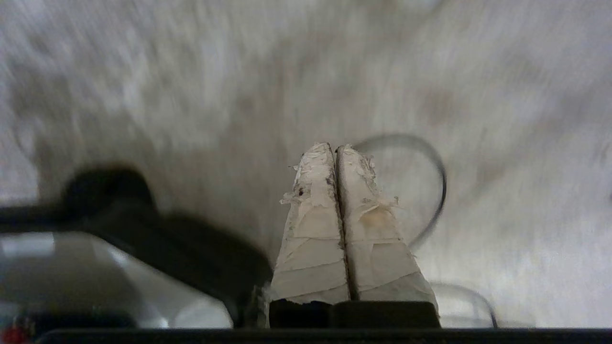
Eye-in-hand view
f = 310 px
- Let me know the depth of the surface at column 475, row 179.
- 51.1 cm
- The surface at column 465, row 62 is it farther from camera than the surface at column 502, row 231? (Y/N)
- N
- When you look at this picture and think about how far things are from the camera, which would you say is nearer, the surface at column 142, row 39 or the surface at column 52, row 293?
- the surface at column 52, row 293
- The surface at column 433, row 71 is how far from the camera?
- 45.7 cm
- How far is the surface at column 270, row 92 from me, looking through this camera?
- 47.5 cm
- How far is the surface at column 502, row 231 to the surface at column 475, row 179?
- 12.0 cm
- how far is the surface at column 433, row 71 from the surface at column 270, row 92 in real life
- 24.8 cm
